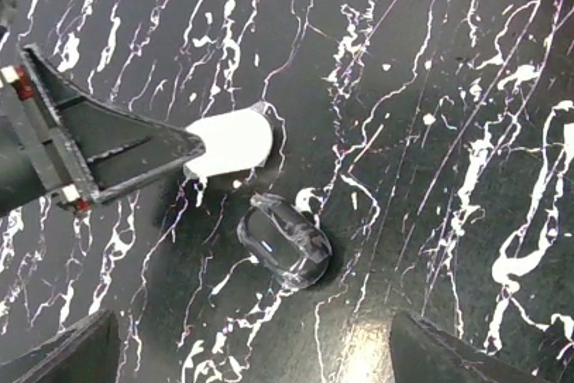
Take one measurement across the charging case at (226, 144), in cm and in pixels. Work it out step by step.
Real span ≈ 3.9 cm
Edges: (219, 115), (234, 171)
Apparent span = √((234 − 219)² + (171 − 115)²) = 58 px
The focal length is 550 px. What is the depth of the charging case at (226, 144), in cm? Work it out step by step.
Depth = focal length × real span / apparent span = 550 × 3.9 / 58 = 37.0 cm
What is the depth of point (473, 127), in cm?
31.5
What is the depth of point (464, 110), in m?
0.320
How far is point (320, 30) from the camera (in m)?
0.384
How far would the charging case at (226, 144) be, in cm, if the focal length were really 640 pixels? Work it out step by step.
Depth = focal length × real span / apparent span = 640 × 3.9 / 58 = 43.0 cm
